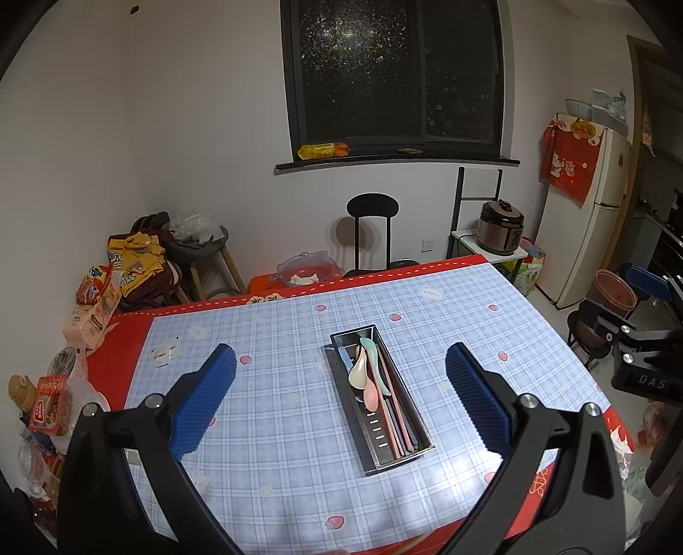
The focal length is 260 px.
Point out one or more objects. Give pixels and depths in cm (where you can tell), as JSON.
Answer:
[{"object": "chopsticks", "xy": [399, 416], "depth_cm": 38.6}, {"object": "spoons", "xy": [359, 377], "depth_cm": 43.4}, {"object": "utensil tray", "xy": [380, 459]}]

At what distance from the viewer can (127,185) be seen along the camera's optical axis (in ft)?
2.959

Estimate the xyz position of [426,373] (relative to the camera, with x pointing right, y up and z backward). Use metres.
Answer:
(0.165, -0.194, -0.471)

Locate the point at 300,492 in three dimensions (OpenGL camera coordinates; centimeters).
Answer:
(-6.3, -33.3, -29.5)

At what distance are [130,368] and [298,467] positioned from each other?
1.586 feet

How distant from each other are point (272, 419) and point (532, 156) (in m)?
2.123

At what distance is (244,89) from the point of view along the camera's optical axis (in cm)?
93.4

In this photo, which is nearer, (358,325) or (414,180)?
(358,325)

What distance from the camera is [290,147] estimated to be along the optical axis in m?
1.146

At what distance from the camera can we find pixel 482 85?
119.2 cm

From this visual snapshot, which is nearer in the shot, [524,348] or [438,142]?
[524,348]

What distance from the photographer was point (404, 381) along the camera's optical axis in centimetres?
46.0

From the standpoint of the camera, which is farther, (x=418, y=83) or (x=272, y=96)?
(x=418, y=83)

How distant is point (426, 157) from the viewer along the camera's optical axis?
1297 mm

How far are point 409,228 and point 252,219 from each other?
35.66 inches

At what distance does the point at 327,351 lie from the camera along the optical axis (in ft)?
1.745

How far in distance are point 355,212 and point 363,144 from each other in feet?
1.357

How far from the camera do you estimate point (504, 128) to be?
4.423ft
